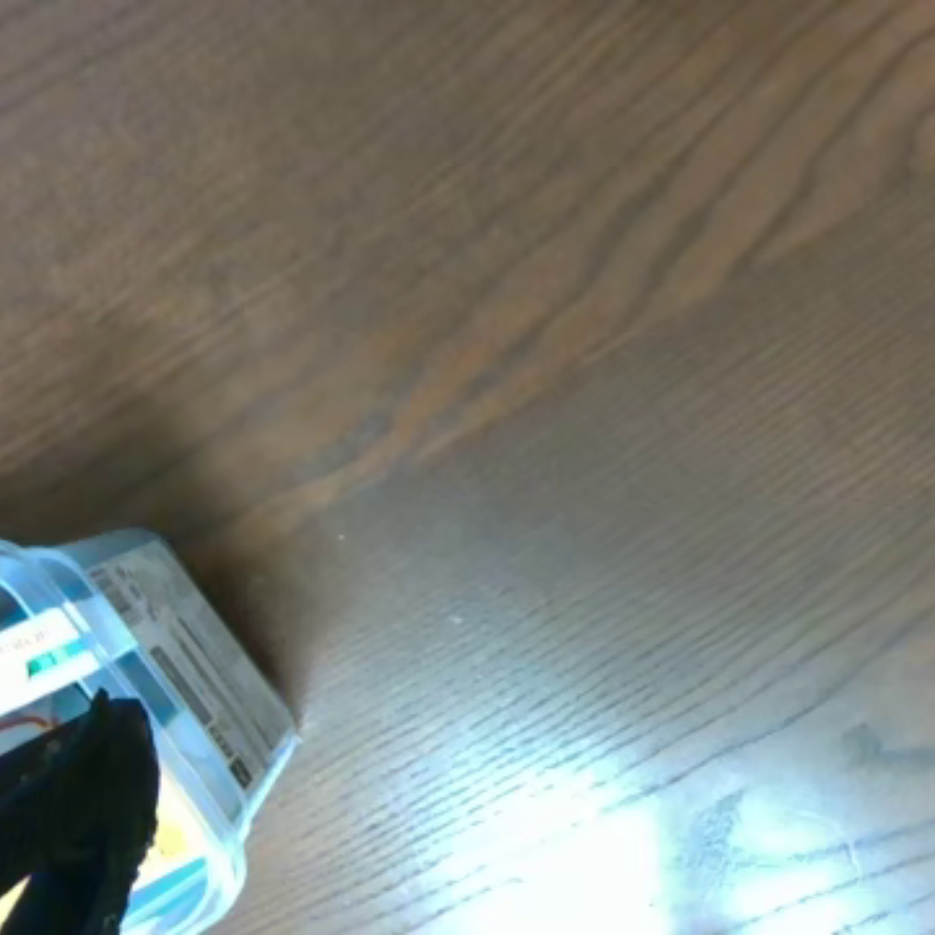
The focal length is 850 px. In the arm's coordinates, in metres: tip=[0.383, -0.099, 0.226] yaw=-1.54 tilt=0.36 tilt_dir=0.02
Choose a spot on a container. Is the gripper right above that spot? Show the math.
Container: at (105, 583)
Spot straight below the gripper: (569, 513)
Error right in the image: about -0.154 m
Error up in the image: about -0.016 m
Image right, in the arm's axes = (cos(yaw), sin(yaw)) = (cos(-1.54), sin(-1.54)) = (0.031, -1.000)
Image up, in the arm's axes = (-sin(yaw), cos(yaw)) = (1.000, 0.031)
Move = error right * image right + error up * image up = -0.154 * (0.031, -1.000) + (-0.016) * (1.000, 0.031) = (-0.021, 0.154) m
Target = tip + move = (0.383, -0.099) + (-0.021, 0.154) = (0.362, 0.055) m
Distance to move = sqrt((-0.021)^2 + 0.154^2) = 0.155 m
Lined up (within 0.02 m)? 0.155 >= 0.02, so no
